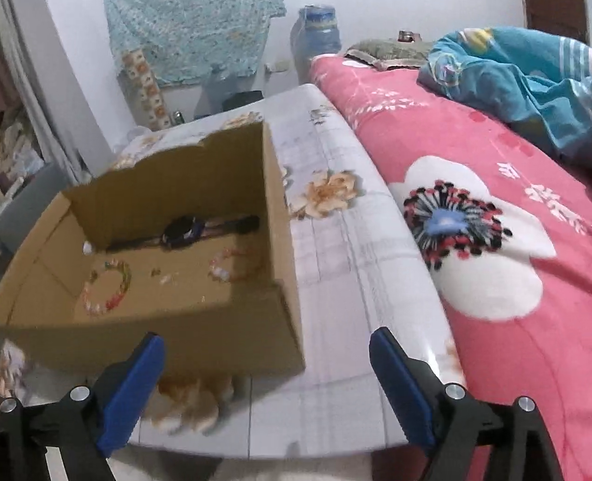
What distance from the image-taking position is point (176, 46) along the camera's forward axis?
64.71 inches

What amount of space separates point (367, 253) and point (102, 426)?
242mm

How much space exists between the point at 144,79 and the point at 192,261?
6.635 ft

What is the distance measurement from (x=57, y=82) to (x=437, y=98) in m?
2.018

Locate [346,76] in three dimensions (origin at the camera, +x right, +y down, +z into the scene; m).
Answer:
(0.136, -0.412, 0.629)

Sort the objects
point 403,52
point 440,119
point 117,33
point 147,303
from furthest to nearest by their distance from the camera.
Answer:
point 117,33
point 403,52
point 440,119
point 147,303

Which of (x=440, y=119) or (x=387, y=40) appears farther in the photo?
(x=387, y=40)

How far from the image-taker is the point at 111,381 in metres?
0.065

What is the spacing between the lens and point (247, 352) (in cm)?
16.9

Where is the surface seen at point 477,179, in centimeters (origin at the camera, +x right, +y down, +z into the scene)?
(21.7, -7.5, 28.7)

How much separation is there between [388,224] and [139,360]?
9.88 inches

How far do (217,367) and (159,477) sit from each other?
229mm

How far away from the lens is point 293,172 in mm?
403

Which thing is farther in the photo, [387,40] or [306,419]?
[387,40]

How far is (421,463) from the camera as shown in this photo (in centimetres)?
14.3

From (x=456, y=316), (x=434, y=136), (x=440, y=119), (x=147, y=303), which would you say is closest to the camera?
(x=456, y=316)

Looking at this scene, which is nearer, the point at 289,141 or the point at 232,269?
the point at 232,269

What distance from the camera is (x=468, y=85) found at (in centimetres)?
45.8

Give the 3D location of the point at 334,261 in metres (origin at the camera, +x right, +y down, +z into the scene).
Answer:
(0.036, 0.020, 0.268)

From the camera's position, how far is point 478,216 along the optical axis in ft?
0.800

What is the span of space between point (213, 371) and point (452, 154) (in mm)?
373

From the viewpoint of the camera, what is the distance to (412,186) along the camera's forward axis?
30.9 cm

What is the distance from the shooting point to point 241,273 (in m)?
0.283
